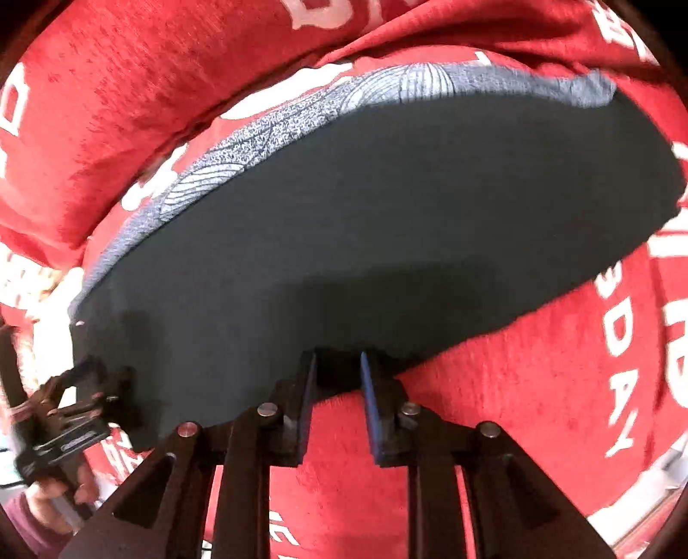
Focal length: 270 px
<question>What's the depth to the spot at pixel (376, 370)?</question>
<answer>10 centimeters</answer>
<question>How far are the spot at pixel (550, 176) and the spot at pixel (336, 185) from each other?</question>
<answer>12 centimeters</answer>
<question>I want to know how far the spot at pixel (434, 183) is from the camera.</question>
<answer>12 centimeters</answer>
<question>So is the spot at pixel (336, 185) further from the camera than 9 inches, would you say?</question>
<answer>no</answer>
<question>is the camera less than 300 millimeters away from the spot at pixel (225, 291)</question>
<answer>yes</answer>
